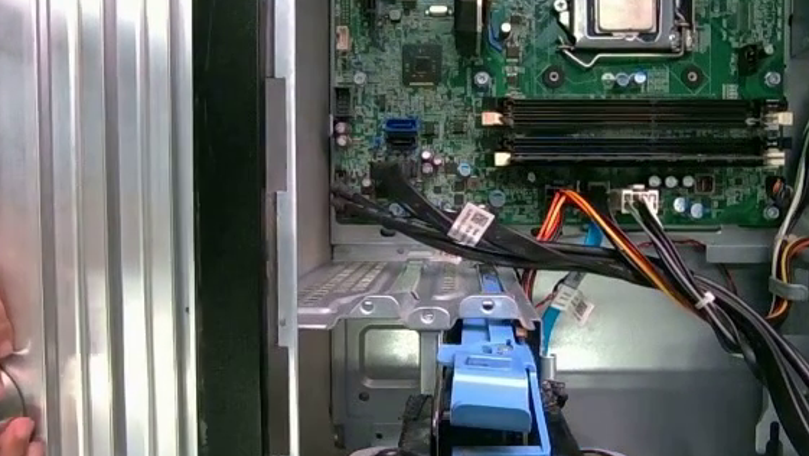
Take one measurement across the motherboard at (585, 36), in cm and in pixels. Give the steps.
Real size ≈ 24.4 cm
Edges: (335, 36), (785, 36)
Apparent size = 785 - 335 = 450 px
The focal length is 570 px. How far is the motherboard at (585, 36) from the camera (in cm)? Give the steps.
Depth = focal length * real size / apparent size = 570 * 24.4 / 450 = 30.9 cm
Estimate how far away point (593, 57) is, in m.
0.308
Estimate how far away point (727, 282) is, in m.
0.321
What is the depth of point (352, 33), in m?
0.310
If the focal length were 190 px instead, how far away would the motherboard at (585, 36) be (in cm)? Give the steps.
Depth = focal length * real size / apparent size = 190 * 24.4 / 450 = 10.3 cm
